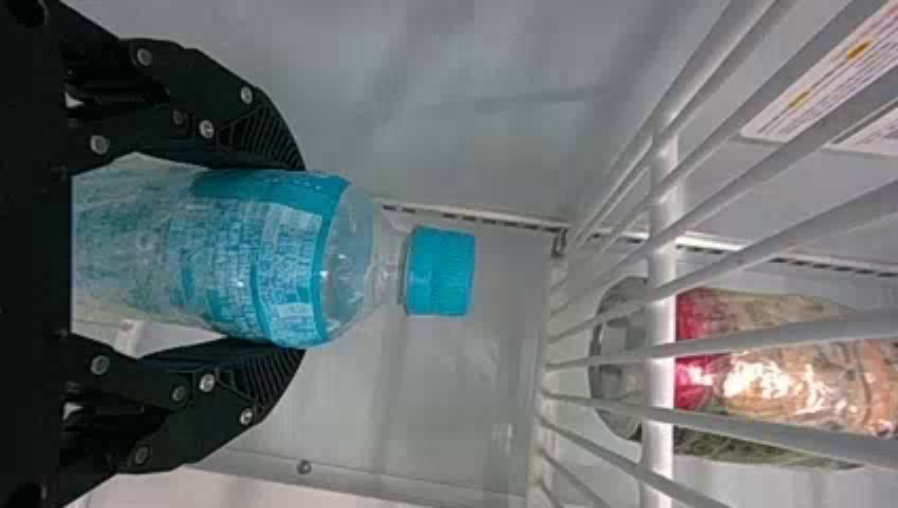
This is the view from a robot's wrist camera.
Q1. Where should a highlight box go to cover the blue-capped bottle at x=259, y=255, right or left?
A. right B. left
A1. B

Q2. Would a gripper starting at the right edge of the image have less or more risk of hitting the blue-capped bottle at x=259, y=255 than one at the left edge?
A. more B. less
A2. B

